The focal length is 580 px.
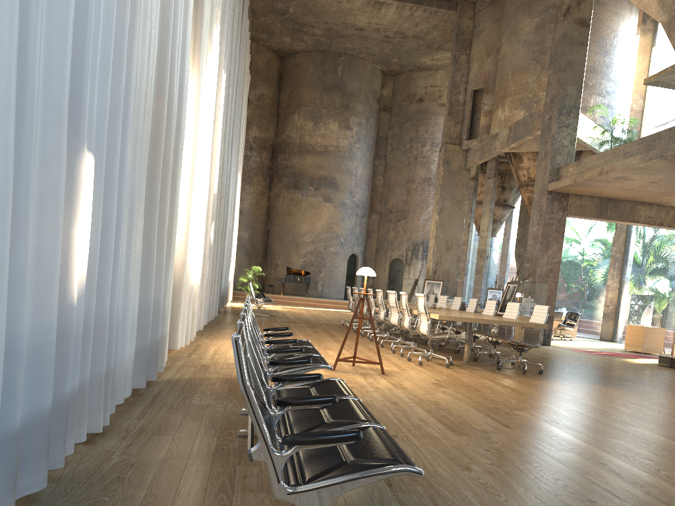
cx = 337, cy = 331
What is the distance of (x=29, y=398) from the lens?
7.39 ft

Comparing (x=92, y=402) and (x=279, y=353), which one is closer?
(x=92, y=402)

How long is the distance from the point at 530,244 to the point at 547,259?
27.1 inches

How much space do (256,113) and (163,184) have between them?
933 inches

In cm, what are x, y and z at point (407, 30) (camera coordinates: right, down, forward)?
(285, -1221, 2352)

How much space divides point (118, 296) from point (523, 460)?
9.20ft

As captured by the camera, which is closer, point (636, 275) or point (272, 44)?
point (272, 44)

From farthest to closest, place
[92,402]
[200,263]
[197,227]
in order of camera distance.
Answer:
[200,263], [197,227], [92,402]

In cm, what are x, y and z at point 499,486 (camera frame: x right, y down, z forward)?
(90, 87, 323)

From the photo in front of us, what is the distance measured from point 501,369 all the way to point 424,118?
21.7 m

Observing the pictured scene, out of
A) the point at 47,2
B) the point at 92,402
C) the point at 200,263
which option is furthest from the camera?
the point at 200,263

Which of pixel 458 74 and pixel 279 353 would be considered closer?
pixel 279 353

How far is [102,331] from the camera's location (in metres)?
3.17

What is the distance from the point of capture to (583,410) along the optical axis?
19.4 feet

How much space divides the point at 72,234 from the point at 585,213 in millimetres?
14363

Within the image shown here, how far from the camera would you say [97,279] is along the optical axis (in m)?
3.13

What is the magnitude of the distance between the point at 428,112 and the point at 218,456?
27.1 m

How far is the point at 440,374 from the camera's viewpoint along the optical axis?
755cm

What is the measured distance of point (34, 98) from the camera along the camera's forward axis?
6.45ft

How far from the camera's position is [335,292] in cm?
2756

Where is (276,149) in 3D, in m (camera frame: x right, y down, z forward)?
(-2.94, -8.77, 27.90)

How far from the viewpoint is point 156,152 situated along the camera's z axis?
4.36 metres

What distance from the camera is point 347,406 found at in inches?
118
